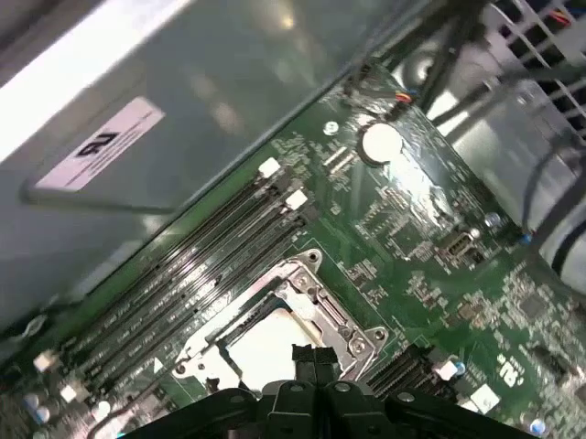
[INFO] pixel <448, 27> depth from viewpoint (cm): 20.9
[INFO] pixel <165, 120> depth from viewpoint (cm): 9.6
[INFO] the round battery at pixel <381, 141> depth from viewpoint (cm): 19.1
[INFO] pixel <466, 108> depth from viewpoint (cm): 21.2
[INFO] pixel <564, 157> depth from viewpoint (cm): 21.2
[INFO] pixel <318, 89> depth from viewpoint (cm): 18.8
